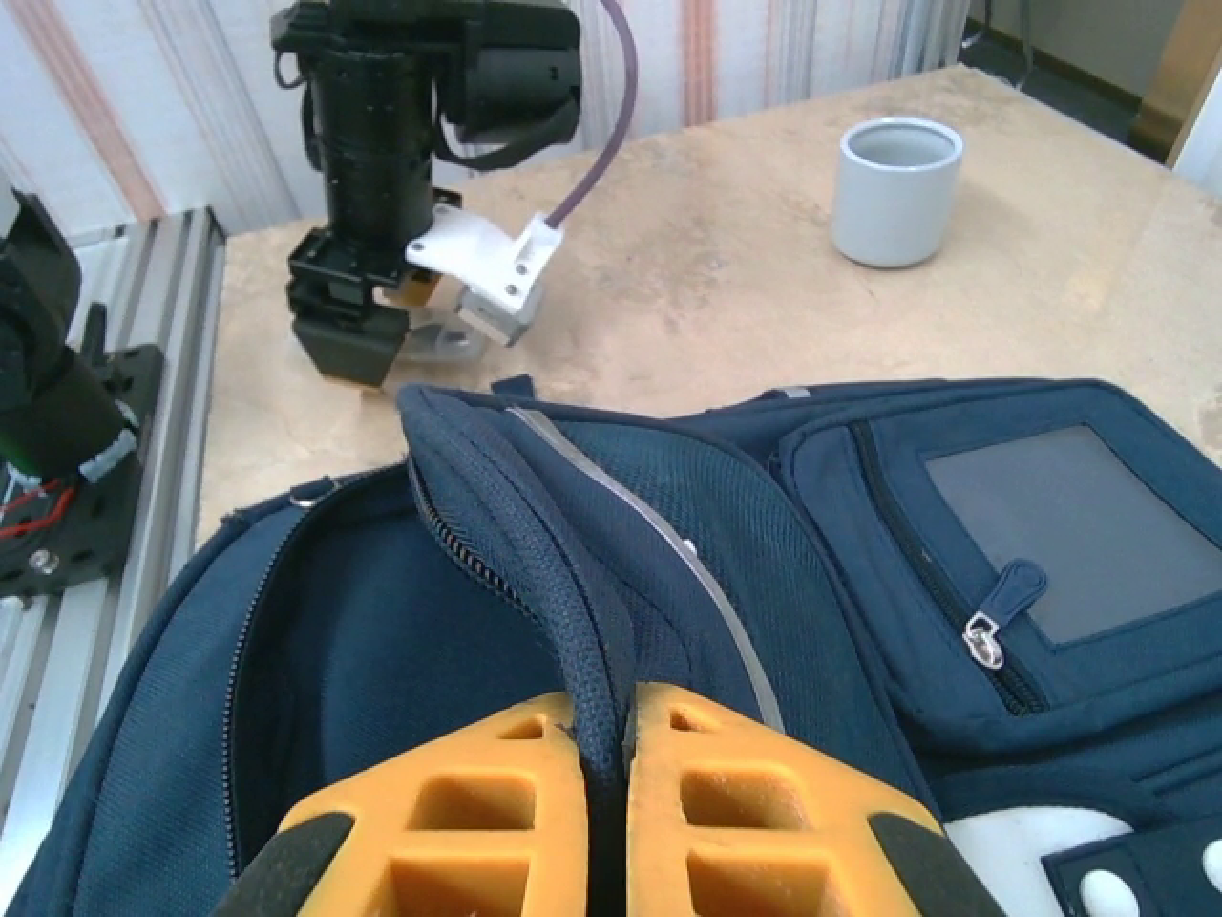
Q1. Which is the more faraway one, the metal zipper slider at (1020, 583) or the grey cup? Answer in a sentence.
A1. I think the grey cup.

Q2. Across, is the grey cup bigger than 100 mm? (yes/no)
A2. no

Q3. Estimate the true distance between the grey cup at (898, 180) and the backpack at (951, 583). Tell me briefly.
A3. approx 305 mm

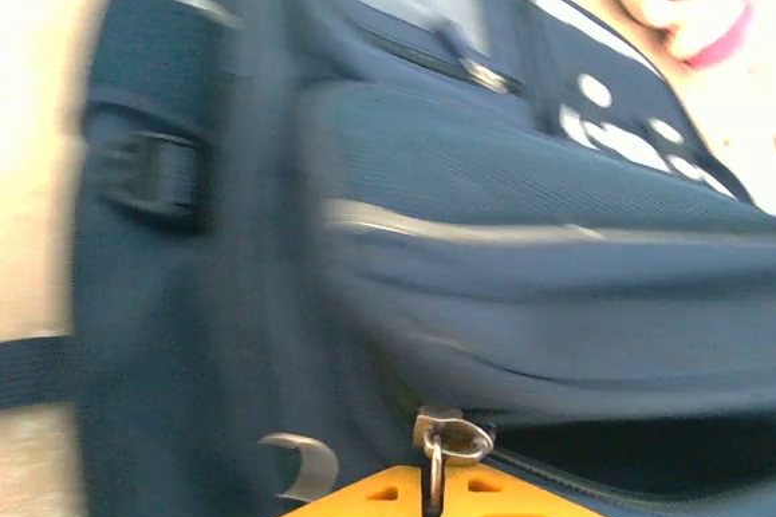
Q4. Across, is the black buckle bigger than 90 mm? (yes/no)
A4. no

